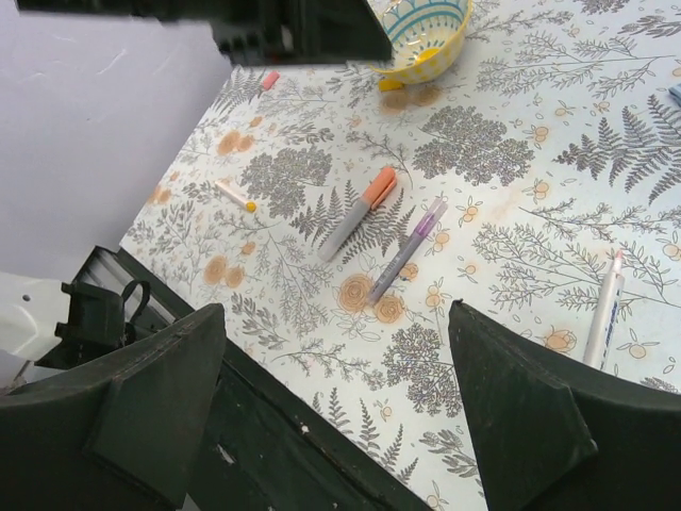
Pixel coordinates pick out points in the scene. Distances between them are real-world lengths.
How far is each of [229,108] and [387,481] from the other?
0.597 m

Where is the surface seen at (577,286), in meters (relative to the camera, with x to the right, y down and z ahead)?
(0.178, 0.020, 0.313)

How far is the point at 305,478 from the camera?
0.364 meters

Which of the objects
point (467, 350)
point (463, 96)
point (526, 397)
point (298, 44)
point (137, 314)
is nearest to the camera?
point (526, 397)

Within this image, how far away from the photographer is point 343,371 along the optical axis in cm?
38.5

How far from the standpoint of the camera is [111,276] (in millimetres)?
666

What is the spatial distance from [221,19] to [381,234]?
25.5 centimetres

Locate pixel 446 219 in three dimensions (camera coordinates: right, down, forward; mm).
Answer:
(99, -38, 393)

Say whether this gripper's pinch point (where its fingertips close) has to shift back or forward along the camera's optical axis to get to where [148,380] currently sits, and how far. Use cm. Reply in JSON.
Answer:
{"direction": "back", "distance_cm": 5.9}

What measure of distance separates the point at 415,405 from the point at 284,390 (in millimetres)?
137

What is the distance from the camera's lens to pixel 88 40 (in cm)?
60.1

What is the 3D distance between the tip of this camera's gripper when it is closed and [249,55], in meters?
0.170

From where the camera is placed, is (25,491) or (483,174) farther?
(483,174)

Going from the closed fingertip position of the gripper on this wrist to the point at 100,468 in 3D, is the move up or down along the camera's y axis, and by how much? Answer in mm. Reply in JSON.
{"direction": "down", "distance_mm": 18}

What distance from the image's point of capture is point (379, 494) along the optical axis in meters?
0.328

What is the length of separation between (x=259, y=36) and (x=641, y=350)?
12.15 inches

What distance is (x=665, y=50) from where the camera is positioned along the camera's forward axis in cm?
35.0

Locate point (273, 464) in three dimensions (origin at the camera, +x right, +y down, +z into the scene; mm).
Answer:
(-62, 189, 385)

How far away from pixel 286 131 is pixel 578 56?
35.3cm

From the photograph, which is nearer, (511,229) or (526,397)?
(526,397)

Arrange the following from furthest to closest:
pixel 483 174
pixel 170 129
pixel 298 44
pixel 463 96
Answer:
pixel 170 129 → pixel 463 96 → pixel 483 174 → pixel 298 44

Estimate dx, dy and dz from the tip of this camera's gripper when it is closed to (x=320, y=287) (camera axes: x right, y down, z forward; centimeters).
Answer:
(-2.0, 1.0, 28.8)

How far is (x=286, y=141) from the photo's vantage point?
1.863 ft

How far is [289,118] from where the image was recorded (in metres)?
0.585

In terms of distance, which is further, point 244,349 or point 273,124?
point 273,124

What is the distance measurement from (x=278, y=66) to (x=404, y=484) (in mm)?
305

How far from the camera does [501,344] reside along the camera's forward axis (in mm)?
103
